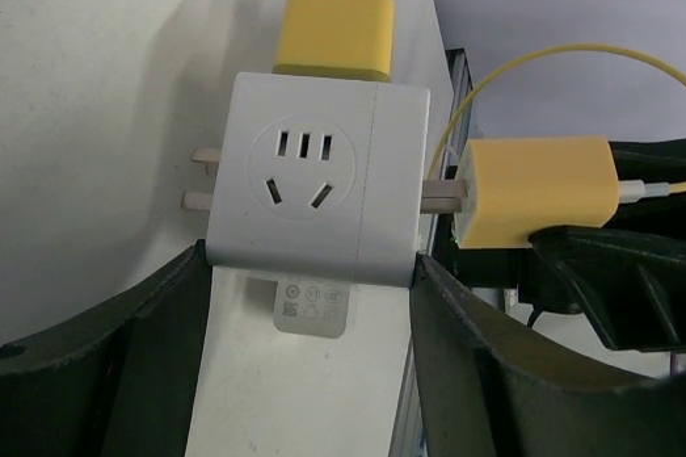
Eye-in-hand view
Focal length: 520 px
[request] Ignore everything else; how wide is the white socket block @ (318,184)?
[reply] 0.056 metres
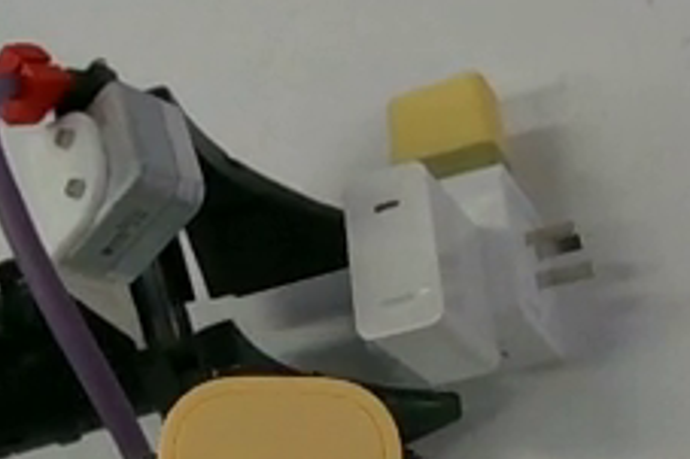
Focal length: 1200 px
[request] Ignore everything else; how wide is the yellow cube?
[reply] 0.042 metres
